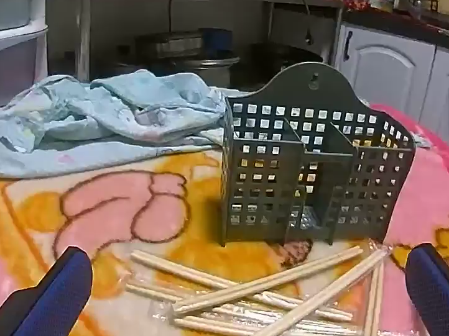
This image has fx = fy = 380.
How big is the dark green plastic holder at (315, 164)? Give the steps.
True size ≈ 17.6 cm
Edges: (316, 240), (317, 62)
Apparent size = √((317 − 316)² + (240 − 62)²) = 178 px
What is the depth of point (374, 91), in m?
1.56
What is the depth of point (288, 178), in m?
0.33
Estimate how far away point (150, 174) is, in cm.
45.2
